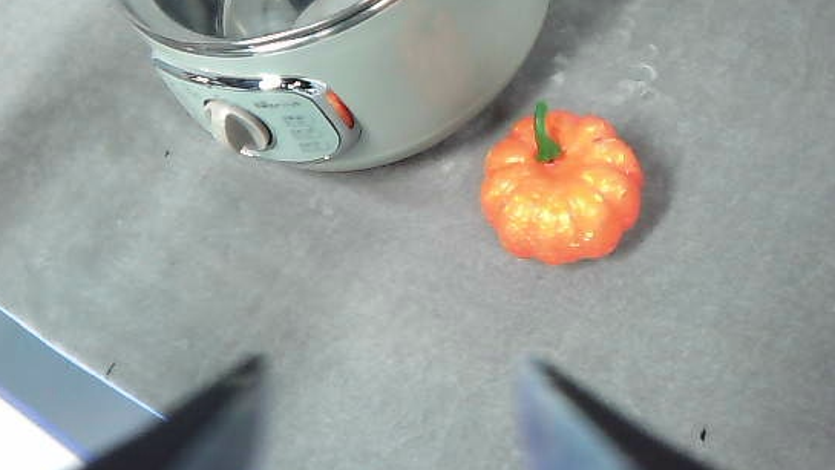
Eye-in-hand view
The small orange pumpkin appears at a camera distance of 341 millimeters.
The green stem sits 347 millimeters from the camera.
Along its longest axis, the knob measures 38 millimeters.
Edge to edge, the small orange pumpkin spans 80 millimeters.
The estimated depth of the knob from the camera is 374 millimeters.
